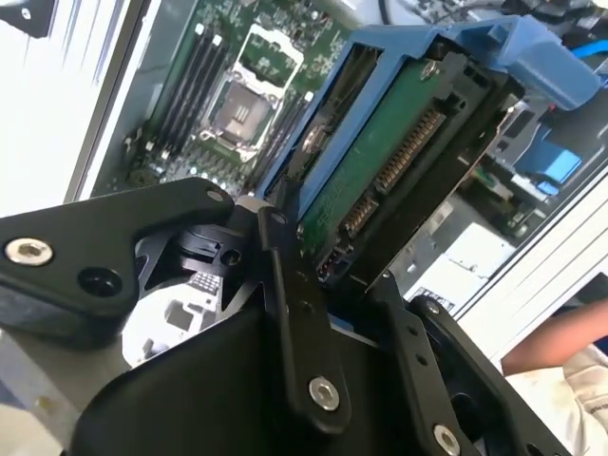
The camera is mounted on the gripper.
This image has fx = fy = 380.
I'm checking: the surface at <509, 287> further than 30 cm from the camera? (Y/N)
Y
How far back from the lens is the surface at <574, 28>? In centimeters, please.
around 32.4 cm
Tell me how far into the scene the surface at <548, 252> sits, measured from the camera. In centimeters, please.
around 38.0 cm
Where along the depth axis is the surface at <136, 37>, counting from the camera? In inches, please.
around 11.1 in
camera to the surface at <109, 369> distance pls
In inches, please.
around 2.4 in
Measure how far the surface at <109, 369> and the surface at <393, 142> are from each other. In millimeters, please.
around 82 mm
